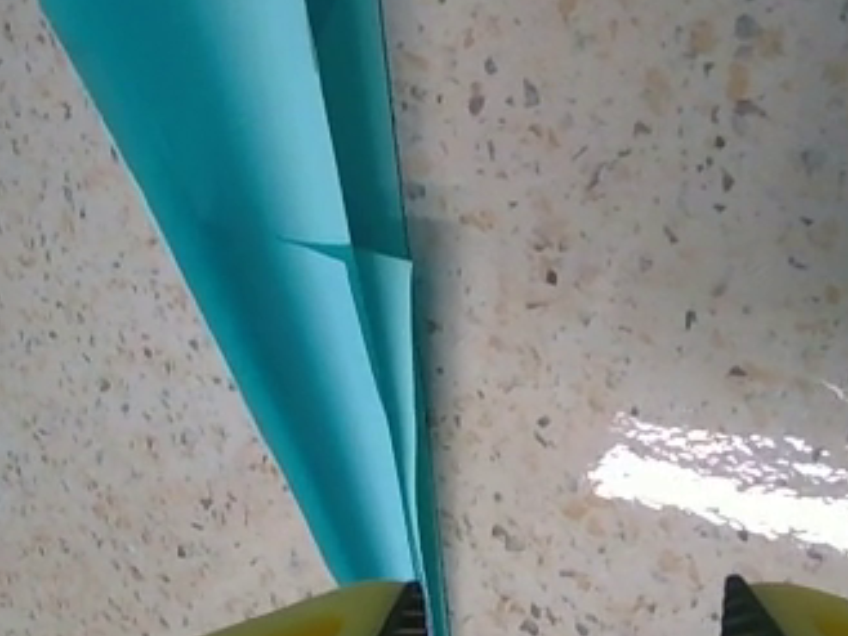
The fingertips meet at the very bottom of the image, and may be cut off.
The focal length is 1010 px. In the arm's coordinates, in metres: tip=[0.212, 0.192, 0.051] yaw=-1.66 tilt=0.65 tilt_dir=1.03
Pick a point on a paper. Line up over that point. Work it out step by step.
Paper: at (222, 39)
Going straight down, the gripper lands at: (772, 470)
Error right in the picture ≈ -0.089 m
Error up in the picture ≈ 0.056 m
Picture right, in the arm's axes = (cos(yaw), sin(yaw)) = (cos(-1.66), sin(-1.66)) = (-0.089, -0.996)
Picture up, in the arm's axes = (-sin(yaw), cos(yaw)) = (0.996, -0.089)
Move = error right * picture right + error up * picture up = -0.089 * (-0.089, -0.996) + 0.056 * (0.996, -0.089) = (0.064, 0.084) m
New position = tip + move = (0.212, 0.192) + (0.064, 0.084) = (0.276, 0.276) m
Distance to move = sqrt(0.064^2 + 0.084^2) = 0.106 m
Already lined up (within 0.02 m)? 0.106 >= 0.02, so no
